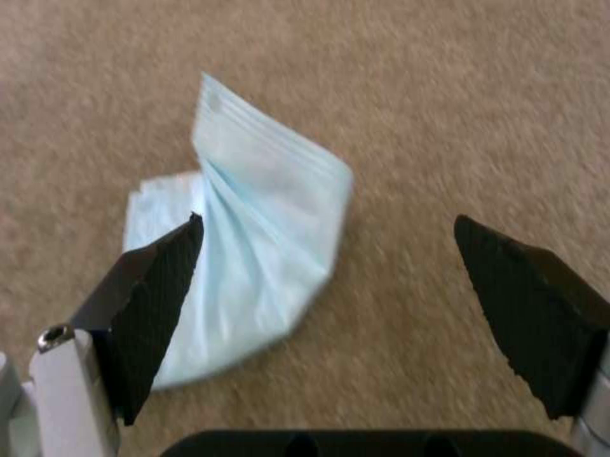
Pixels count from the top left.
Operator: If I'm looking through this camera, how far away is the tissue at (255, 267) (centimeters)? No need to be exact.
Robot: 15cm
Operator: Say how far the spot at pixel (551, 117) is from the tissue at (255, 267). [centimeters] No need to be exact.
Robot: 22cm
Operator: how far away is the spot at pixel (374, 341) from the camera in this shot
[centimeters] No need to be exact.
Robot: 15cm
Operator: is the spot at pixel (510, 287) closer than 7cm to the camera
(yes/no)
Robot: no
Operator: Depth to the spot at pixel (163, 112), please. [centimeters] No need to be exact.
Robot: 24cm
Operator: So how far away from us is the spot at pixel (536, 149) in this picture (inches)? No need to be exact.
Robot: 8in
